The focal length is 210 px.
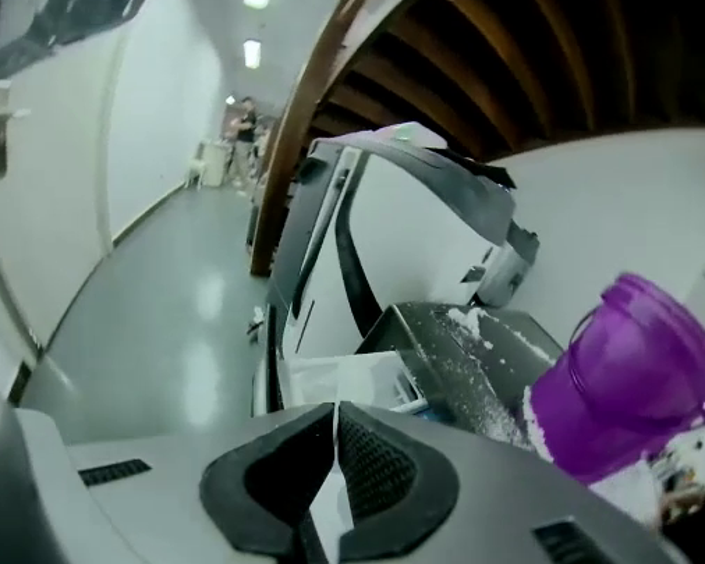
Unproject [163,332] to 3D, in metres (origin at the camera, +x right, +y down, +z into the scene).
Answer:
(-1.035, 0.258, 0.879)

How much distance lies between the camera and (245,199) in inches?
126.66

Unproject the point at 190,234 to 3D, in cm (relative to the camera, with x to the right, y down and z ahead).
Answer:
(-162.1, -51.1, 176.5)

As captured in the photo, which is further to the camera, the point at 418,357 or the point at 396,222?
the point at 396,222

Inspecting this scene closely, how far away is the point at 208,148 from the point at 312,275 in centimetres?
413.0

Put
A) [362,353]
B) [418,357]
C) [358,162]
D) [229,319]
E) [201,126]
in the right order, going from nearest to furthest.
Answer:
[418,357] < [362,353] < [358,162] < [229,319] < [201,126]

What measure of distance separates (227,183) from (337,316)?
15.167 feet

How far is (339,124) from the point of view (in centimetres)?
134.1

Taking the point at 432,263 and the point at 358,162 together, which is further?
the point at 358,162

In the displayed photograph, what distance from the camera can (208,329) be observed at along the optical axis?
1.03m

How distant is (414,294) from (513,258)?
782mm

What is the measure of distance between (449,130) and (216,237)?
223.6 centimetres

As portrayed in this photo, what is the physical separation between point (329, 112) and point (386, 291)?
142.6 centimetres

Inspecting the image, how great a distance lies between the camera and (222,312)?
117.8 centimetres

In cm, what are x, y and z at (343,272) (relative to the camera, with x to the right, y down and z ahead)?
(-2.3, -2.6, 54.5)

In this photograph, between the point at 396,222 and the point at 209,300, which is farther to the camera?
the point at 209,300

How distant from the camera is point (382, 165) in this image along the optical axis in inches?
17.85

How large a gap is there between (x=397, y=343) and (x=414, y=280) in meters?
0.26

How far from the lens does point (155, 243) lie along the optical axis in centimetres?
145.2

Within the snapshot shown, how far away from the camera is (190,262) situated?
4.729ft

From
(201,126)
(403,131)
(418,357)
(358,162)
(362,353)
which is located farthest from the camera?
(201,126)

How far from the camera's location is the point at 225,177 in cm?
362.4

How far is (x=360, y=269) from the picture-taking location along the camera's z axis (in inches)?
20.46
